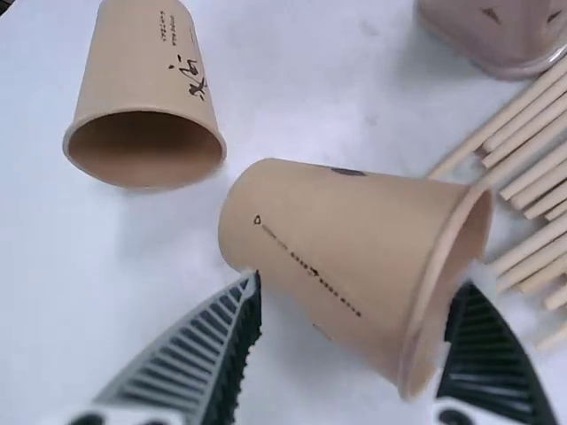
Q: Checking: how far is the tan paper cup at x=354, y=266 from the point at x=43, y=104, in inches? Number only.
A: 9.6
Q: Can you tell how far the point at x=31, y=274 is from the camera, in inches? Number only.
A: 10.1
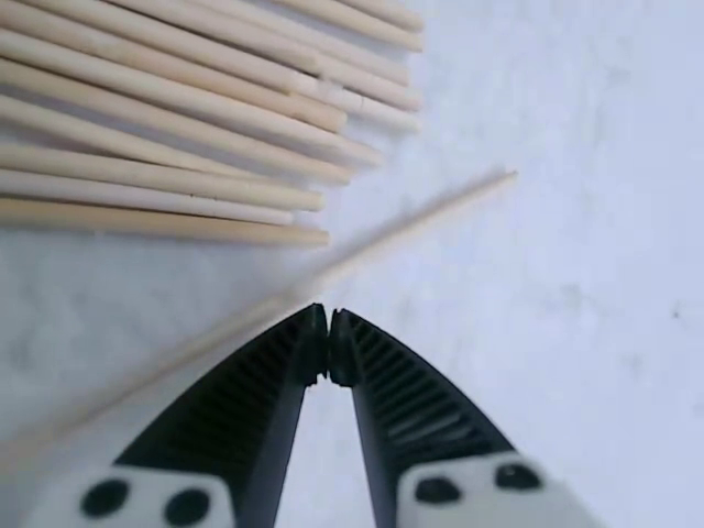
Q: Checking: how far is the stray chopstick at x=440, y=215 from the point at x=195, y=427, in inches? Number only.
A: 4.9
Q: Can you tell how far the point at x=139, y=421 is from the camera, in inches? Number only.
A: 6.0
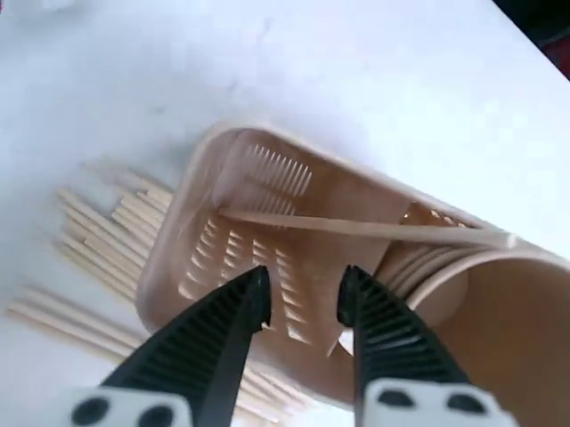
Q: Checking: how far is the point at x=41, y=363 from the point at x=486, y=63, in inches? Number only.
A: 17.0
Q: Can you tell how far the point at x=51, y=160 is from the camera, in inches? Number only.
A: 11.0
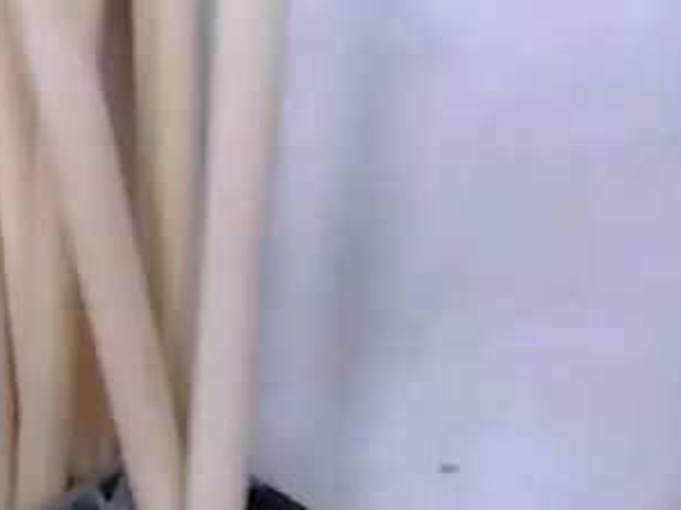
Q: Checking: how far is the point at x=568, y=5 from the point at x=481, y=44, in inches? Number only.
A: 0.4
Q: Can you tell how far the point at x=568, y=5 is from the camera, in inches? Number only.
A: 4.3
